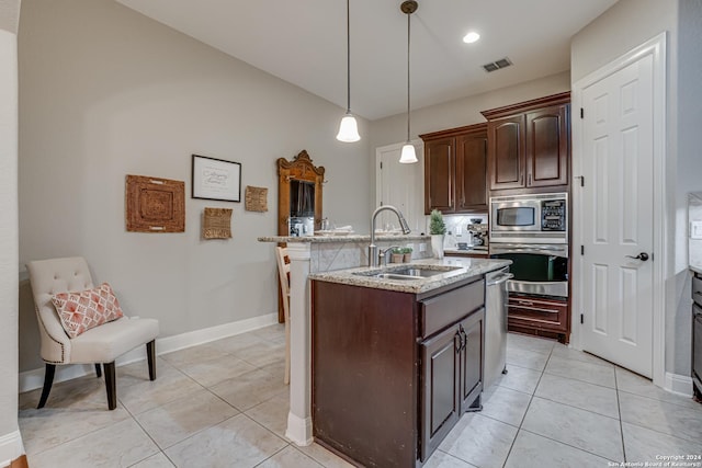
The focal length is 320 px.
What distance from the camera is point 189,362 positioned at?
2889 mm

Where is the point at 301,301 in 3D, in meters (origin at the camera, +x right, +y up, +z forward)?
(-0.28, -0.38, 1.80)

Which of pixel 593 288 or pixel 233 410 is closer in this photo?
pixel 233 410

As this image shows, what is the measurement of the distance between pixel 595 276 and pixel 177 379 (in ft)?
12.4

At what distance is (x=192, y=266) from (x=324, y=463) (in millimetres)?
2380

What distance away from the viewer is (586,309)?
10.2ft

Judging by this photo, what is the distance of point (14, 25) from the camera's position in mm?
1626

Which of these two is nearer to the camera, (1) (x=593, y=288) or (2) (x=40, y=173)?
(2) (x=40, y=173)

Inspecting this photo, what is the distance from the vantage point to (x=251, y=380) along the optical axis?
2543 mm

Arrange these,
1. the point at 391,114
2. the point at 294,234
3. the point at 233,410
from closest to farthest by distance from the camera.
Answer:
the point at 233,410
the point at 294,234
the point at 391,114

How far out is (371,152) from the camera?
225 inches

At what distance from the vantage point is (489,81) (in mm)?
4215

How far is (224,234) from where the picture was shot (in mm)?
3508

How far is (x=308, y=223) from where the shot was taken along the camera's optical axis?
14.6ft

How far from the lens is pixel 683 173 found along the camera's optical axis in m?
2.31

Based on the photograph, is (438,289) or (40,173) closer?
(438,289)

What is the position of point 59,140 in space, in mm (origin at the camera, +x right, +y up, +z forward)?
(-2266, 725, 2494)

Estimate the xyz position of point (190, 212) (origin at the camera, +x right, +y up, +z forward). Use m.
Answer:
(-1.64, 0.22, 3.28)

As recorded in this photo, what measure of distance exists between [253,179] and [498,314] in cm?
296

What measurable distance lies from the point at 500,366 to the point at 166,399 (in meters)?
2.49

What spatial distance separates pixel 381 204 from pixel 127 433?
175 inches

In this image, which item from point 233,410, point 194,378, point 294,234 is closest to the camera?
point 233,410

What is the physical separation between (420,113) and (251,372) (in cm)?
443
